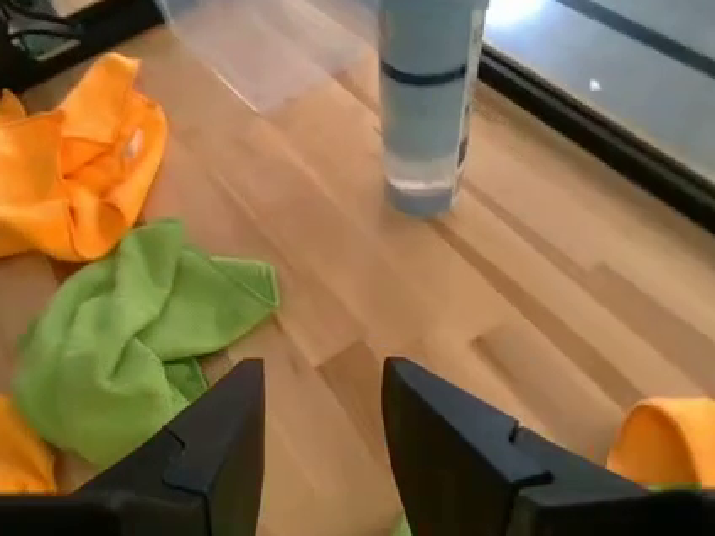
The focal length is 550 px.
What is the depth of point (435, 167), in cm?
37.6
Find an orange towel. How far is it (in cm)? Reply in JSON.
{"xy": [695, 440], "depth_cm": 27.8}
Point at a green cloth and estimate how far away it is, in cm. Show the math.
Location: (162, 302)
Endpoints: (46, 439), (204, 255)
Size in the image = √((204 - 46)² + (439 - 255)²) = 243 px
Physical size ≈ 16.9 cm
Distance = focal length × physical size / size in the image = 550 × 16.9 / 243 = 38.3 cm
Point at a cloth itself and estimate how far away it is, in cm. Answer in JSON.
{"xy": [43, 177], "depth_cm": 49.5}
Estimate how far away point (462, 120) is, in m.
0.346
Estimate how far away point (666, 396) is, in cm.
31.9
